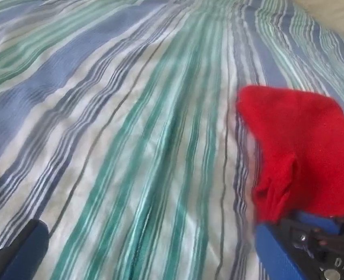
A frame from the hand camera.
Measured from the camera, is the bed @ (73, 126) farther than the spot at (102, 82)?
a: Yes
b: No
b
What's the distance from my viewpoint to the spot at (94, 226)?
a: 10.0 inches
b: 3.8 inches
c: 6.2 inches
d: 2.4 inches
c
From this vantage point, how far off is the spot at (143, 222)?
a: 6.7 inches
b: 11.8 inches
a
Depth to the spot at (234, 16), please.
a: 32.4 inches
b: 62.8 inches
a
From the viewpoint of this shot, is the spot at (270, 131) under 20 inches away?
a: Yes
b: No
a
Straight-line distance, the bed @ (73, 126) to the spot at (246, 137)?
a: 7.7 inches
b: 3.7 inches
a
